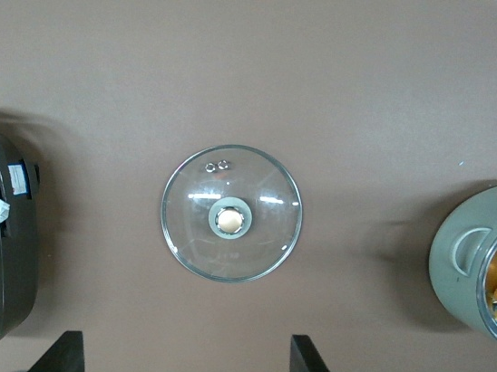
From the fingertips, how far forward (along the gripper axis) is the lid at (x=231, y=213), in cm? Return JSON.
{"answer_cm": 39}
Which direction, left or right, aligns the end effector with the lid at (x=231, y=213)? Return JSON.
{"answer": "right"}
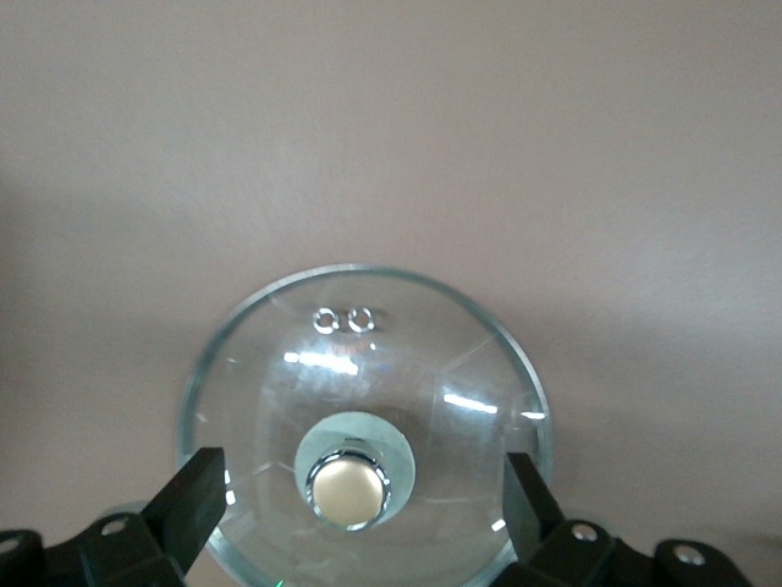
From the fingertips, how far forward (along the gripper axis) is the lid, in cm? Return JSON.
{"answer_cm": 14}
